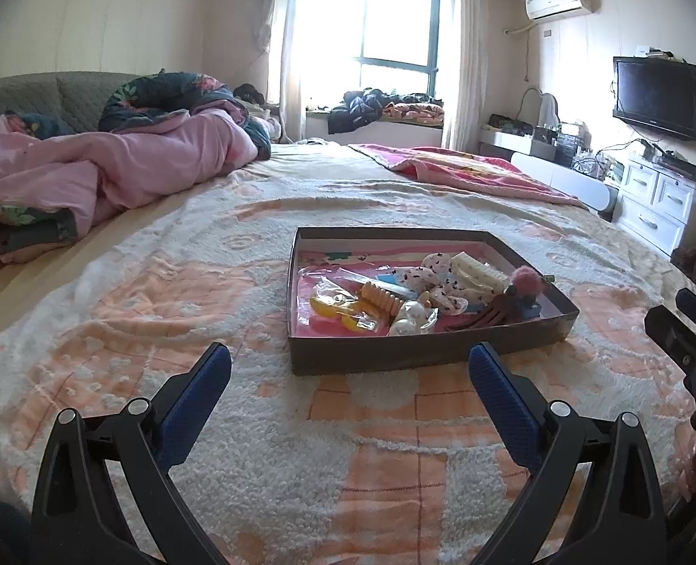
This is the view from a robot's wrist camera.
- Could you check which is nearer to the camera, the spot at pixel (523, 301) or the spot at pixel (315, 214)?
= spot at pixel (523, 301)
- What is the depth value of the spot at pixel (370, 396) (m)?
= 0.209
- Which sits in front relative to the camera, the spot at pixel (148, 234) or the spot at pixel (148, 182)?
= spot at pixel (148, 234)
- How far does the camera sit from the spot at pixel (351, 22) (m)?
= 2.379
- Please report the distance between the lens and the spot at pixel (461, 234). Give it in m.
= 0.430
- Judging from the image, how far is the spot at pixel (370, 396) from the spot at pixel (461, 234) (m)?
= 0.316
